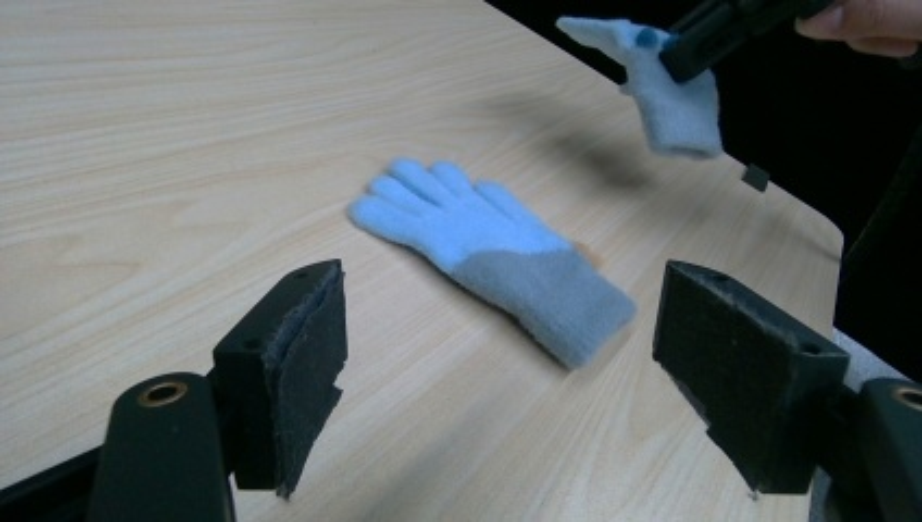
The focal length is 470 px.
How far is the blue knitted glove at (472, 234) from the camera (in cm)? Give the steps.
Actual size ≈ 12.9 cm
Endpoints: (384, 175), (615, 331)
Apparent size = sqrt((615 - 384)^2 + (331 - 175)^2) = 279 px
Depth = focal length * actual size / apparent size = 470 * 12.9 / 279 = 21.7 cm
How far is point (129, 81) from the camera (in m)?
0.23
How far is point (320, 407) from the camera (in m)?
0.08
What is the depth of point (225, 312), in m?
0.16
